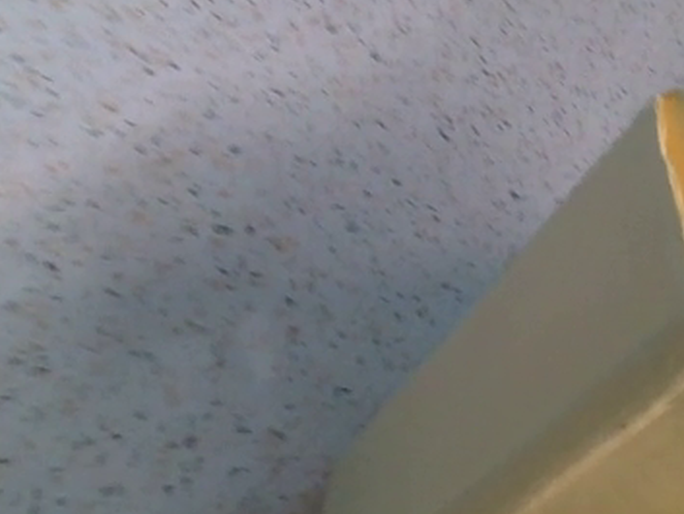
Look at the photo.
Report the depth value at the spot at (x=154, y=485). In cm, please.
~15.4 cm
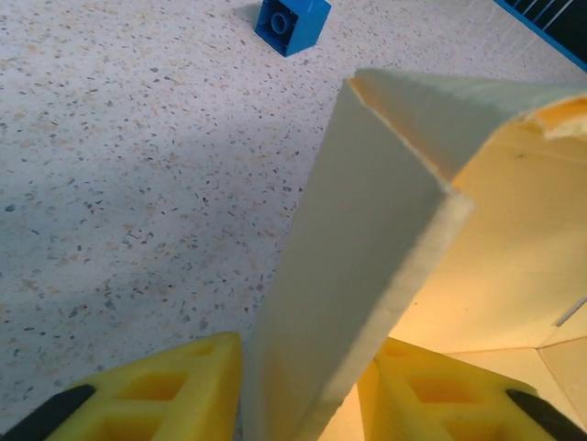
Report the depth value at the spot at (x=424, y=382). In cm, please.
~6.9 cm
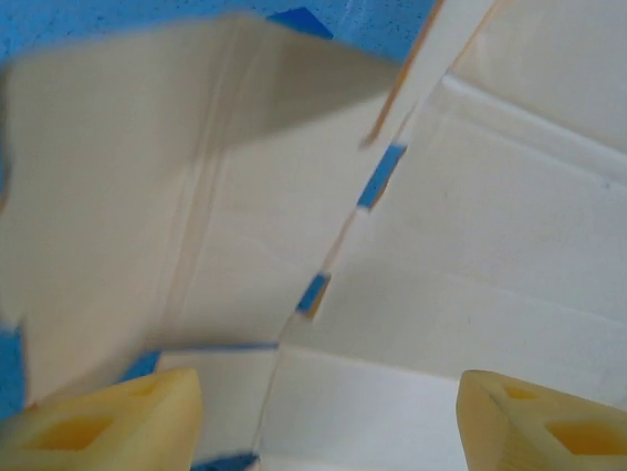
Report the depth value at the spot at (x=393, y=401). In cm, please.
~15.7 cm
